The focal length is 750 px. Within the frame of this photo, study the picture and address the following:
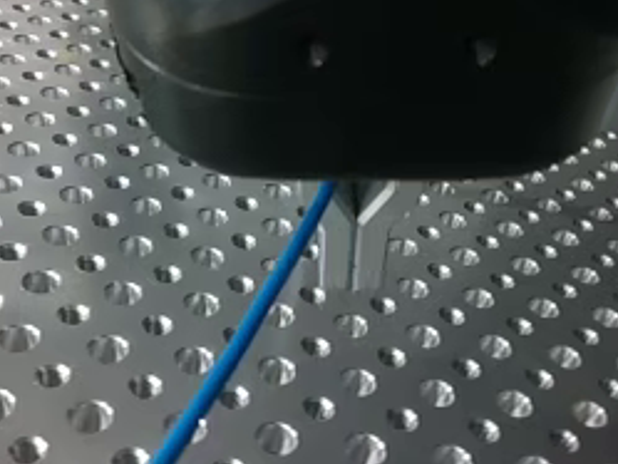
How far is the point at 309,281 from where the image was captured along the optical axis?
211mm

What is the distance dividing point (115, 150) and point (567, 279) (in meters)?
0.150

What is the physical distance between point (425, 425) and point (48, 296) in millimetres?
96

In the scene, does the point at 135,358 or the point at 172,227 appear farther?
the point at 172,227

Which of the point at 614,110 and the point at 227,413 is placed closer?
the point at 227,413

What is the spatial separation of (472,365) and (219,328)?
67 mm

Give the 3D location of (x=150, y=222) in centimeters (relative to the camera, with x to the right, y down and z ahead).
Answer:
(-4.6, -0.3, 21.8)

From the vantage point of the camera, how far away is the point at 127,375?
0.169 m

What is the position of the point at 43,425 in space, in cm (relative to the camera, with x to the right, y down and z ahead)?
(-5.4, 4.0, 15.4)

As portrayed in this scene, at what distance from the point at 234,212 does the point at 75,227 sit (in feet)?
0.156

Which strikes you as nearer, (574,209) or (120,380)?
(120,380)

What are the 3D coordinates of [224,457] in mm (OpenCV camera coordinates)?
(-18, 47, 157)

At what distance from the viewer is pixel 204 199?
0.764 ft

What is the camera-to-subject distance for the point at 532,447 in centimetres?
17.9

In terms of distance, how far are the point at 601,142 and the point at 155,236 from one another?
0.213 meters

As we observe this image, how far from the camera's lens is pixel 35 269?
19.1 cm

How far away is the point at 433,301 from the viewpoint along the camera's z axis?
216mm

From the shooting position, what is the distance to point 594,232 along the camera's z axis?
0.268 m

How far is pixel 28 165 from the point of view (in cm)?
22.8

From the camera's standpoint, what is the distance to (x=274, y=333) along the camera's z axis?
0.191 meters

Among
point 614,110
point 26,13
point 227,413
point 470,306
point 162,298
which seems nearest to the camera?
point 227,413

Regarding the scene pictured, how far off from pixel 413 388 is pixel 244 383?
0.042 m

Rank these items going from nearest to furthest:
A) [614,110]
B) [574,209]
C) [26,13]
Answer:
[574,209], [26,13], [614,110]
